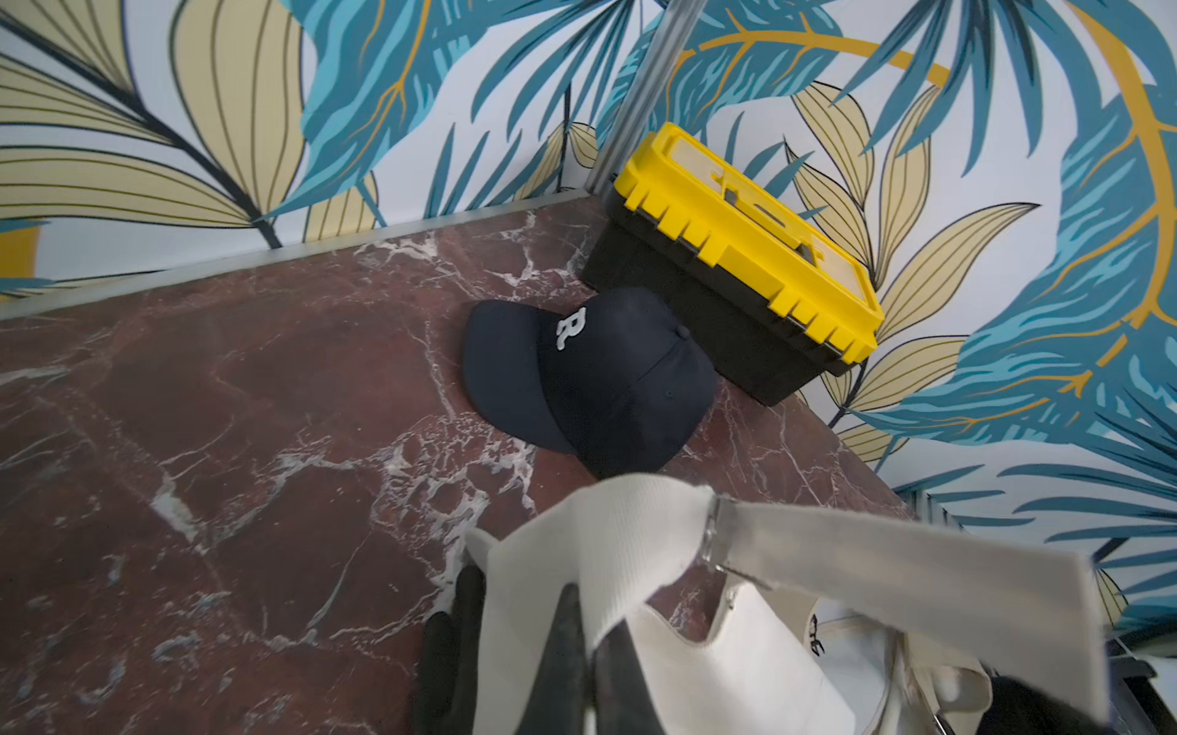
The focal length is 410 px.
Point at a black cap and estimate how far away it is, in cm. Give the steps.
Pixel: (594, 384)
Opposite edges: (469, 396), (714, 373)
Size in pixels = √((714 - 469)² + (396 - 373)²) = 246 px
Real size ≈ 22.7 cm
Depth = focal length × real size / size in pixels = 410 × 22.7 / 246 = 37.8 cm
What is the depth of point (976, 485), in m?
0.621
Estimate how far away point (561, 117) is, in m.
0.585
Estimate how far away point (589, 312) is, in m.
0.381
